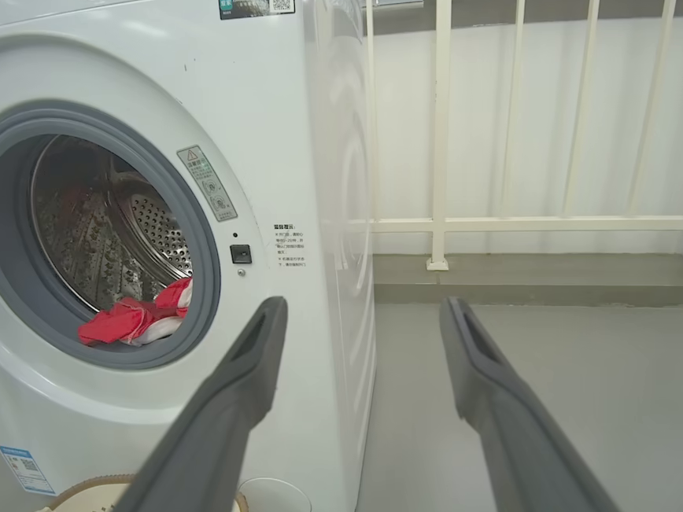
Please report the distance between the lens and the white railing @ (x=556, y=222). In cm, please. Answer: 111.1
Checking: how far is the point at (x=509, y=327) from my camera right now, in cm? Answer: 102.5
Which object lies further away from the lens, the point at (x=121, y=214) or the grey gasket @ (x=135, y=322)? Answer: point at (x=121, y=214)
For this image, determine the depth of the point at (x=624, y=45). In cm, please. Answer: 97.3
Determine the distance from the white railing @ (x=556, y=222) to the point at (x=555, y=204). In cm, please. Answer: 8.5
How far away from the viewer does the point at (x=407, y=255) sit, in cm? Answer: 132.8
